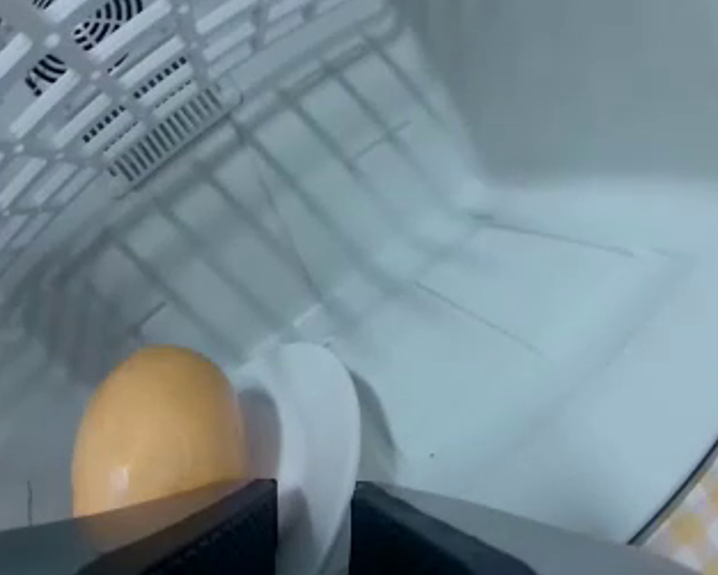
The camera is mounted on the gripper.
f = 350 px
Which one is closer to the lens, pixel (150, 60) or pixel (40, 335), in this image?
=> Pixel (150, 60).
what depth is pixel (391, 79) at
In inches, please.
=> 9.0 inches.
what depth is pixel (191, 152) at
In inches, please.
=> 7.9 inches.
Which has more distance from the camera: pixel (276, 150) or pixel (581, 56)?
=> Pixel (276, 150).
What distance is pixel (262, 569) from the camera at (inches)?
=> 3.4 inches.
